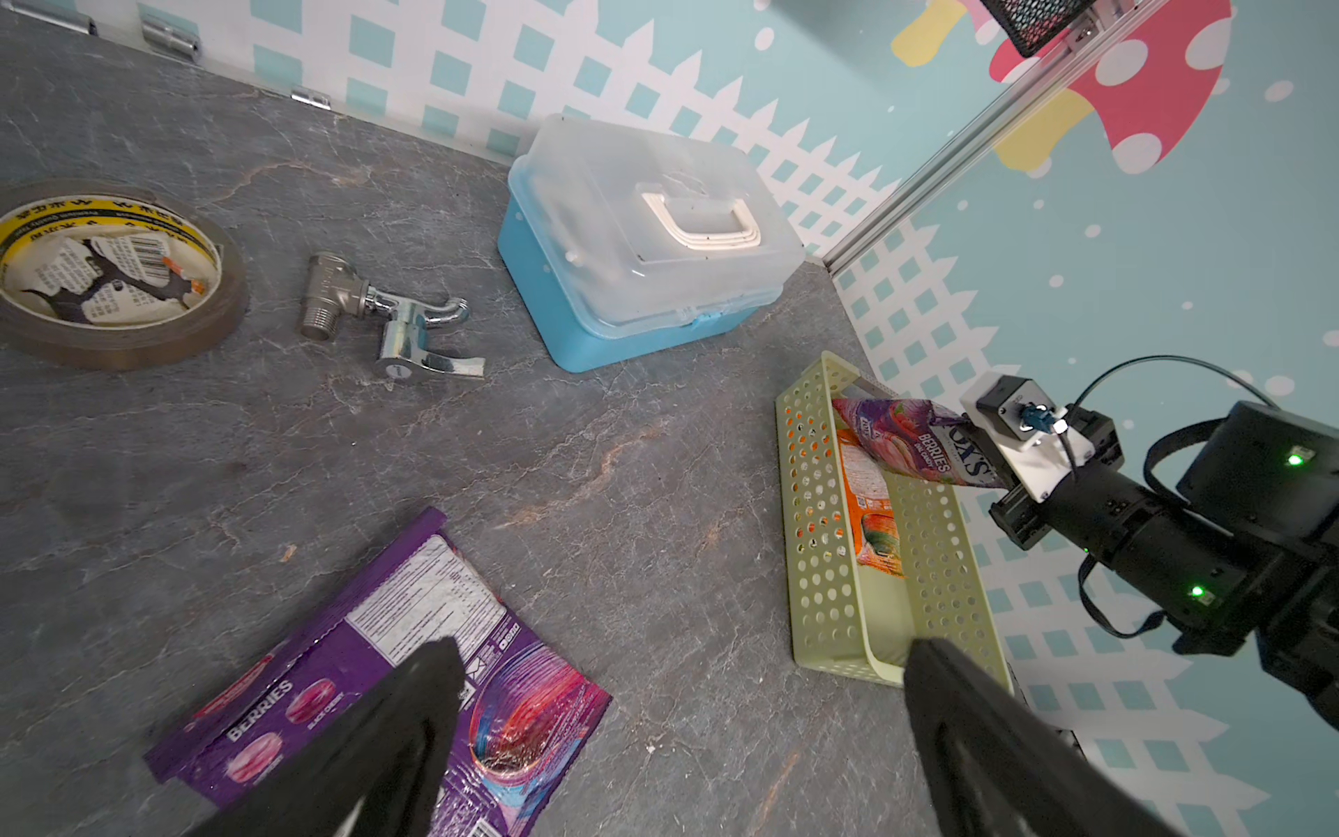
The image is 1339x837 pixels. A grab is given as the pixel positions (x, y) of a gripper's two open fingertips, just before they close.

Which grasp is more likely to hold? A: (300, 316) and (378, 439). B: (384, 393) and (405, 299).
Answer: B

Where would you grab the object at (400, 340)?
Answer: [[393, 292], [398, 398]]

